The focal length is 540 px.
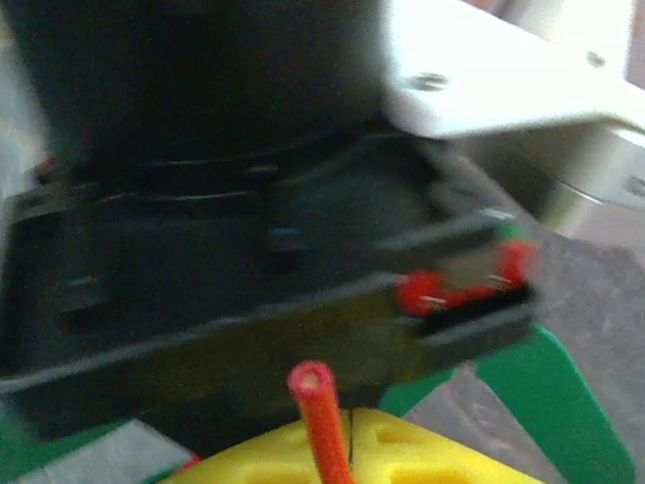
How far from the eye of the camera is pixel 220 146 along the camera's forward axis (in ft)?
0.227

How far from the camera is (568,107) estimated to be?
0.278ft

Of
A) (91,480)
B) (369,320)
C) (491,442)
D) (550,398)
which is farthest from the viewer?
(491,442)

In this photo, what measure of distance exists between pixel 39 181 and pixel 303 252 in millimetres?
41

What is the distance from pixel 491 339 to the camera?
0.072m

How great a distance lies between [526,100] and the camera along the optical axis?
0.082 metres

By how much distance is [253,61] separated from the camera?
2.52 inches

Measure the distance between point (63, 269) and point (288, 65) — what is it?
3.6cm

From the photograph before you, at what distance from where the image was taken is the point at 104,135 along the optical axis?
0.066 m

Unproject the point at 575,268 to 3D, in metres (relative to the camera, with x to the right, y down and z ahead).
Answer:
(0.265, 0.027, 0.547)

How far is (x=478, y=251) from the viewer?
66mm

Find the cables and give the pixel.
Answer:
(325, 435)

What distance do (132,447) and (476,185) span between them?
33.3 centimetres

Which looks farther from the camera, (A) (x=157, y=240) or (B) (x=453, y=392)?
(B) (x=453, y=392)

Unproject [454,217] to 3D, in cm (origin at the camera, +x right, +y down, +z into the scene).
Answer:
(1.6, -0.3, 6.4)

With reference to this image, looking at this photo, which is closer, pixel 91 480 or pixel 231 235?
pixel 231 235

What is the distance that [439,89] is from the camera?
8.1 centimetres
